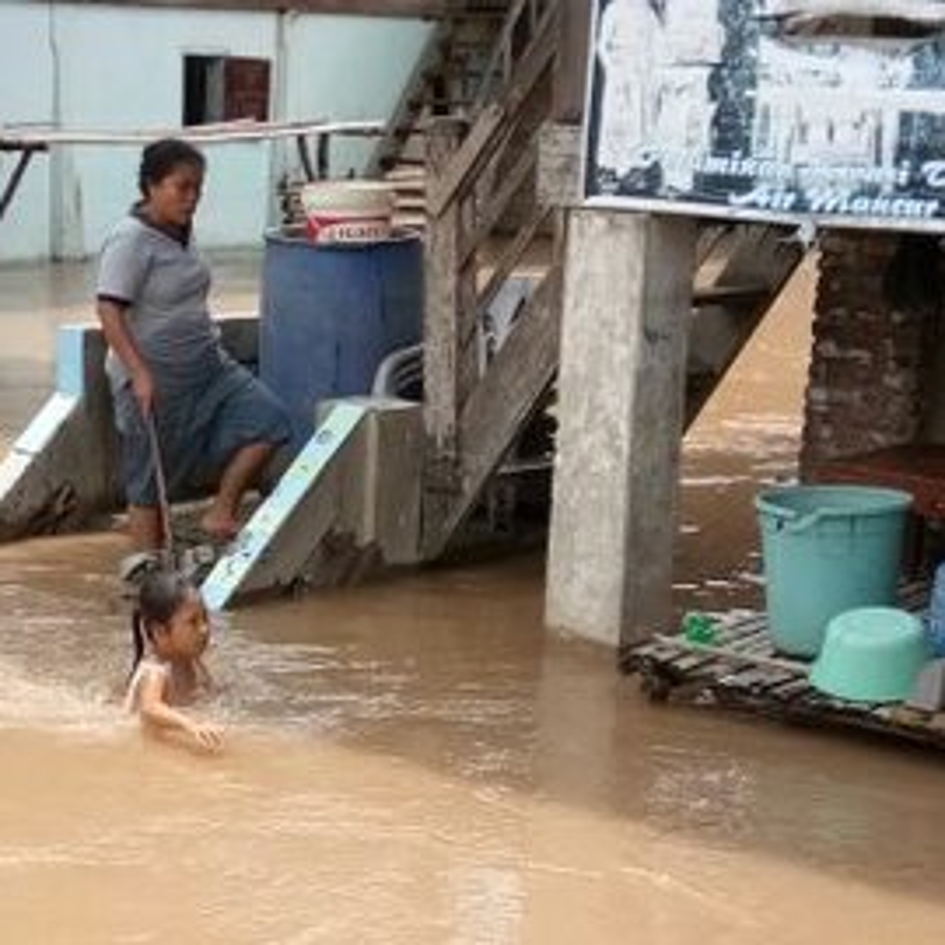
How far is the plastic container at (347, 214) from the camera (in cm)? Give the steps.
Edges: (302, 211), (395, 211)
Real size ≈ 38.4 cm
Apparent size = 395 − 302 = 93 px
Focal length ≈ 2080 px
Depth = focal length × real size ÷ apparent size = 2080 × 38.4 ÷ 93 = 858.8 cm
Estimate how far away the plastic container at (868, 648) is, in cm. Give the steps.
Edges: (813, 660), (927, 660)
Real size ≈ 33.5 cm
Apparent size = 927 − 813 = 114 px
Depth = focal length × real size ÷ apparent size = 2080 × 33.5 ÷ 114 = 611.2 cm
